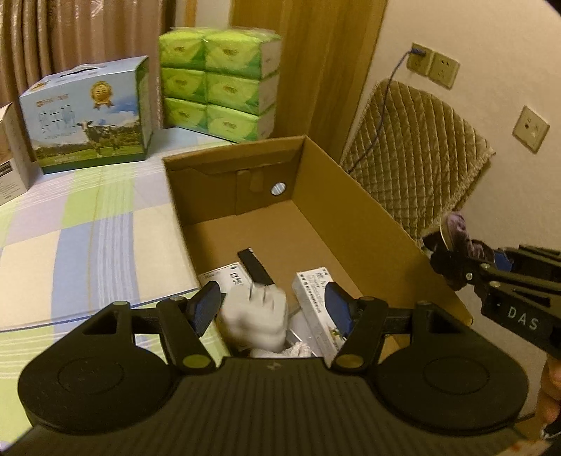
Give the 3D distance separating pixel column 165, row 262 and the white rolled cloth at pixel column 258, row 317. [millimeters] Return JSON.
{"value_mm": 177}
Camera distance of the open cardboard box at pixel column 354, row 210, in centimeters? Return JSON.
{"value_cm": 32}
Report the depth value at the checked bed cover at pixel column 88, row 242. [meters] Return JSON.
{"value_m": 0.33}
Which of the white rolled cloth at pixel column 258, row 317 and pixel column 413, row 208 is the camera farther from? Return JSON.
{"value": "pixel column 413, row 208"}
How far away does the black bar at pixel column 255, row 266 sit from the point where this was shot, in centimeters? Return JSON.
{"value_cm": 35}
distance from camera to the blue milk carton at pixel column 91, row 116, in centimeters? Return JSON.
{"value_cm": 38}
